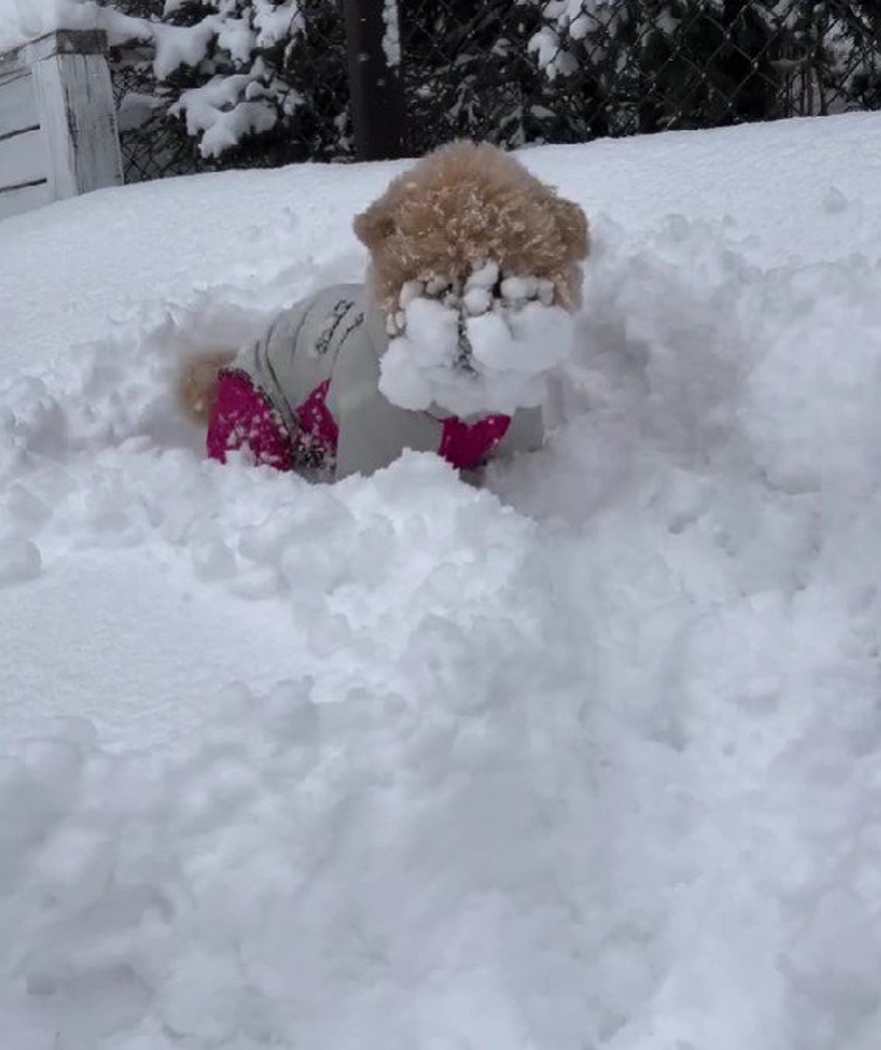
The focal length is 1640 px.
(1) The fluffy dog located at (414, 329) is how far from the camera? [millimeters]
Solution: 1154
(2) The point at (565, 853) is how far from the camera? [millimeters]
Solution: 973
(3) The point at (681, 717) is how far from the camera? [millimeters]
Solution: 1069
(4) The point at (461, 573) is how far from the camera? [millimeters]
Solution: 1084
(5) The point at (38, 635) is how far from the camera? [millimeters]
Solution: 1061
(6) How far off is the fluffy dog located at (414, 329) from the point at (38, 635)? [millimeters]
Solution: 333
